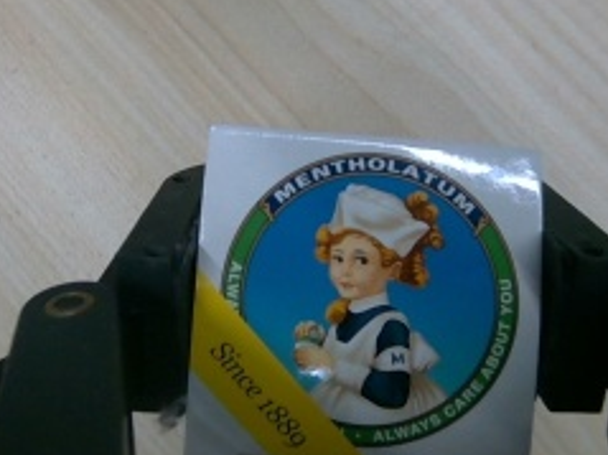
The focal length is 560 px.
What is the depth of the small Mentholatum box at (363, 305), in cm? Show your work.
True span ≈ 4.7 cm
Edges: (198, 294), (538, 318)
Span in pixels = √((538 − 198)² + (318 − 294)²) = 341 px
Depth = focal length × true span ÷ span in pixels = 560 × 4.7 ÷ 341 = 7.7 cm
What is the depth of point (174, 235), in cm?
7.6
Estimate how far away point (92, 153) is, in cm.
15.9
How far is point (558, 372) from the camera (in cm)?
7.6
